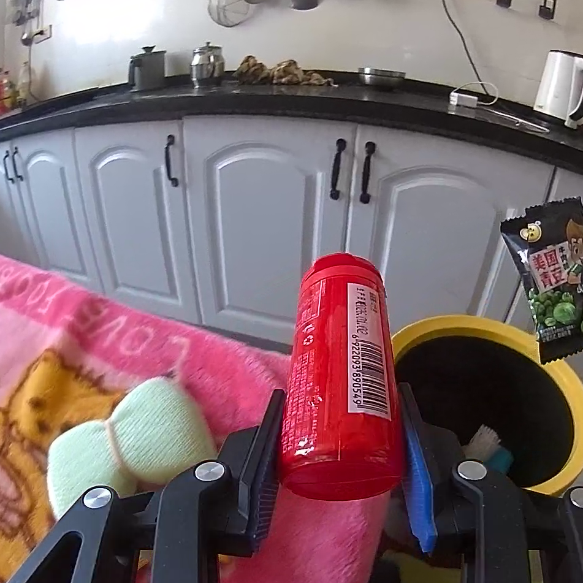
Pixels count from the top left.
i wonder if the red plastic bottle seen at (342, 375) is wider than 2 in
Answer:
Nope.
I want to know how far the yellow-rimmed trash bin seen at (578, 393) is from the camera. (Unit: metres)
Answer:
Approximately 0.390 m.
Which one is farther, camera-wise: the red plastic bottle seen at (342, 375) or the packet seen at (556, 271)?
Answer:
The packet is farther.
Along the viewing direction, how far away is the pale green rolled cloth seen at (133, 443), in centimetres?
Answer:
That's 20.1 cm.
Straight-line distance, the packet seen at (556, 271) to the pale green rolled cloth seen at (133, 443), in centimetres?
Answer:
Around 26.1 cm.
